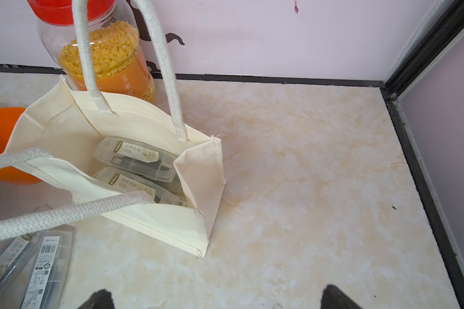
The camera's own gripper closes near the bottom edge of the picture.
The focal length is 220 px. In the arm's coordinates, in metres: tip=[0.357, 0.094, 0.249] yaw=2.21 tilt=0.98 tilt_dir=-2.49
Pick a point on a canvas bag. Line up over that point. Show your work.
Canvas bag: pixel (63, 125)
Spot straight below the gripper: (219, 307)
Gap right in the image ≈ -0.214 m
Gap up in the image ≈ 0.198 m
Image right, in the arm's axes = (cos(yaw), sin(yaw)) = (cos(2.21), sin(2.21)) = (-0.597, 0.803)
Image up, in the arm's axes = (-sin(yaw), cos(yaw)) = (-0.803, -0.597)
Move = gap right × image right + gap up × image up = -0.214 × (-0.597, 0.803) + 0.198 × (-0.803, -0.597) = (-0.031, -0.290) m
Goal = tip + move = (0.357, 0.094) + (-0.031, -0.290) = (0.326, -0.196) m
Distance to move = √((-0.031)² + (-0.290)²) = 0.292 m
Lined up already (within 0.02 m)? 0.292 ≥ 0.02, so no
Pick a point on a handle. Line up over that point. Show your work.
Handle: pixel (84, 49)
Spot straight below the gripper: (219, 307)
Gap right in the image ≈ -0.139 m
Gap up in the image ≈ 0.210 m
Image right, in the arm's axes = (cos(yaw), sin(yaw)) = (cos(2.21), sin(2.21)) = (-0.597, 0.803)
Image up, in the arm's axes = (-sin(yaw), cos(yaw)) = (-0.803, -0.597)
Move = gap right × image right + gap up × image up = -0.139 × (-0.597, 0.803) + 0.210 × (-0.803, -0.597) = (-0.086, -0.237) m
Goal = tip + move = (0.357, 0.094) + (-0.086, -0.237) = (0.271, -0.143) m
Distance to move = √((-0.086)² + (-0.237)²) = 0.252 m
Lined up already (within 0.02 m)? 0.252 ≥ 0.02, so no
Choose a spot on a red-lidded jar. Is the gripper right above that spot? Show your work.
Red-lidded jar: pixel (120, 68)
Spot straight below the gripper: (219, 307)
Gap right in the image ≈ -0.157 m
Gap up in the image ≈ 0.304 m
Image right, in the arm's axes = (cos(yaw), sin(yaw)) = (cos(2.21), sin(2.21)) = (-0.597, 0.803)
Image up, in the arm's axes = (-sin(yaw), cos(yaw)) = (-0.803, -0.597)
Move = gap right × image right + gap up × image up = -0.157 × (-0.597, 0.803) + 0.304 × (-0.803, -0.597) = (-0.150, -0.308) m
Goal = tip + move = (0.357, 0.094) + (-0.150, -0.308) = (0.207, -0.214) m
Distance to move = √((-0.150)² + (-0.308)²) = 0.343 m
Lined up (within 0.02 m)? 0.343 ≥ 0.02, so no
